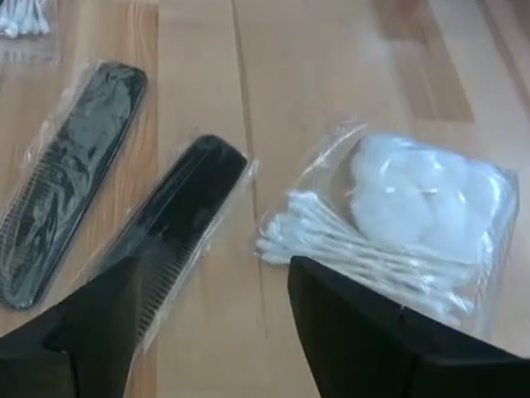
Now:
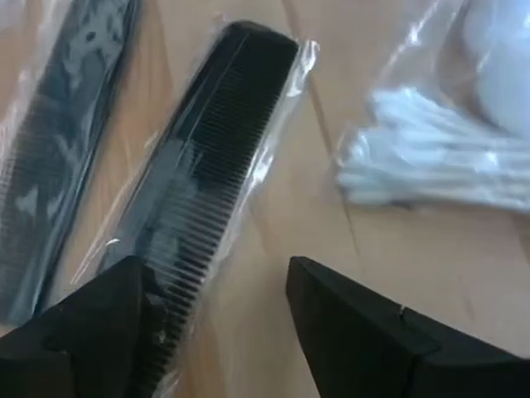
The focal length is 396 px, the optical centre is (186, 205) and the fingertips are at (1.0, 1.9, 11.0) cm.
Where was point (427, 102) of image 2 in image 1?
[320, 204]
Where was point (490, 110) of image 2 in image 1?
[355, 218]
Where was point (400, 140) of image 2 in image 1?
[300, 225]
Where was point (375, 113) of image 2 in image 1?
[288, 204]
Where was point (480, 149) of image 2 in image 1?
[345, 241]
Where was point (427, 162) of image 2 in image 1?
[312, 242]
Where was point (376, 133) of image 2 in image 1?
[286, 217]
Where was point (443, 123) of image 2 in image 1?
[327, 219]
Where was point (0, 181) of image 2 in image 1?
[17, 195]
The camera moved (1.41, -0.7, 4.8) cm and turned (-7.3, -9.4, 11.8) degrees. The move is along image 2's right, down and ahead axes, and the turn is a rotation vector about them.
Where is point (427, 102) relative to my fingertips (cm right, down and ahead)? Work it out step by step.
Match in image 1: (320, 204)
Lens distortion: small
Without the rotation = (320, 204) rotated by (7.3, 9.4, -11.8) degrees = (391, 115)
Parallax in x = 391 − 427 = -36 px
Pixels from centre = 391 − 186 = 205 px
Depth = (focal length × move right − pixels from centre × move ahead) / parallax = (396 × 1.41 − 205 × 4.8) / (-36) = (558.36 − 984) / (-36) = -425.64 / (-36) = 11.8 cm
Right of the camera = (x − centre x) × depth / focal length = (427 − 186) × 11.8 / 396 = 7.2 cm
Down from the camera = (y − centre y) × depth / focal length = (102 − 205) × 11.8 / 396 = -3.1 cm
From the fingertips = (right, down, depth) − fingertips = (7.2, -3.1, 11.8) − (1.0, 1.9, 11.0) = (6.2, -5.0, 0.8) cm
Between the fingers? no
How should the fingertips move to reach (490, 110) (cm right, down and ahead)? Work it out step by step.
Match in image 1: (355, 218)
Lens distortion: small
Without the rotation = (355, 218) rotated by (7.3, 9.4, -11.8) degrees = (434, 121)
Parallax in x = 434 − 490 = -56 px
Pixels from centre = 434 − 186 = 248 px
Depth = (focal length × move right − pixels from centre × move ahead) / parallax = (396 × 1.41 − 248 × 4.8) / (-56) = (558.36 − 1190.4) / (-56) = -632.04 / (-56) = 11.3 cm
Right of the camera ≈ 8.8 cm
Down from the camera ≈ -2.8 cm
From the fingertips = (right, down, depth) − fingertips = (8.8, -2.8, 11.3) − (1.0, 1.9, 11.0) = (7.8, -4.7, 0.3) cm
Between the fingers? no
